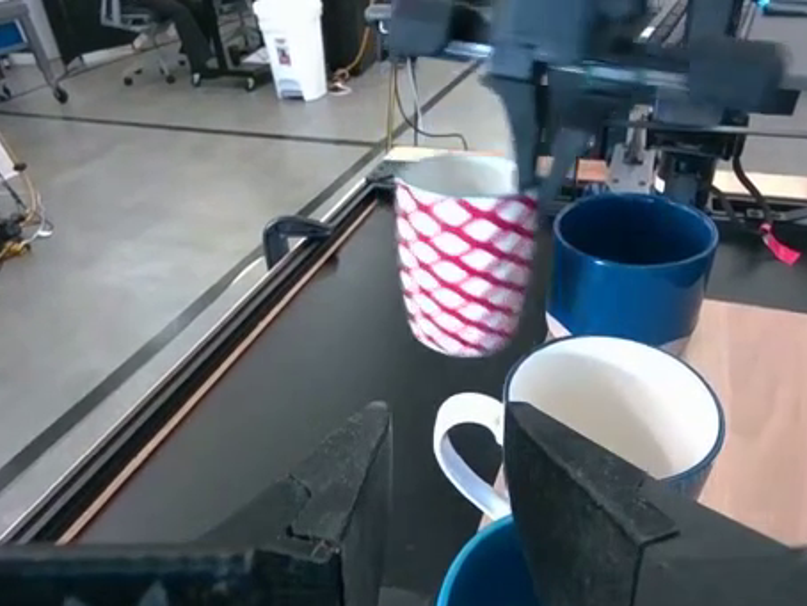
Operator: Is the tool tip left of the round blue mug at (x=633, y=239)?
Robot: yes
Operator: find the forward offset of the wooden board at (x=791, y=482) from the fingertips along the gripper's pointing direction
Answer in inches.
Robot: About 6 in along the axis.
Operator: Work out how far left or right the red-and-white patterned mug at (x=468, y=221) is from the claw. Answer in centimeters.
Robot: Something like 3 cm right.
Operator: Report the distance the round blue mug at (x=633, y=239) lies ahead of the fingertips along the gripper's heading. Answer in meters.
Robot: 0.33 m.
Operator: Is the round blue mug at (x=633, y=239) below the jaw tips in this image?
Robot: No.
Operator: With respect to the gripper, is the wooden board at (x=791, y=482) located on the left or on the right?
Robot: Right, judging by the image.
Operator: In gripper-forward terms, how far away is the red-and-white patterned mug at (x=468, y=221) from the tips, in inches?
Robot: About 8 in, forward only.
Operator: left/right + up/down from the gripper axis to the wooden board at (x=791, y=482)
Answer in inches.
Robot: Shift 8 in right and 5 in down.
